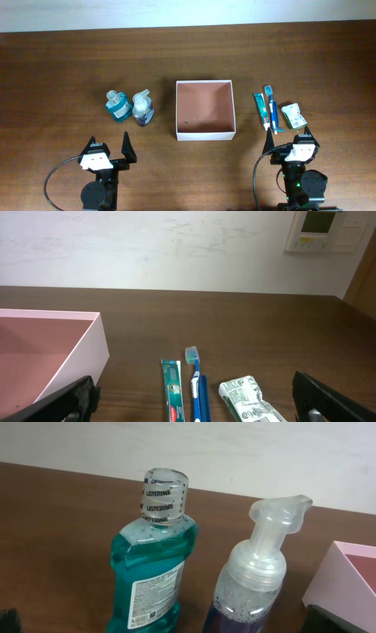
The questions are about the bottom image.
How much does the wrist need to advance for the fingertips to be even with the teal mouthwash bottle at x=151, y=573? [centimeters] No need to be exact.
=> 11 cm more.
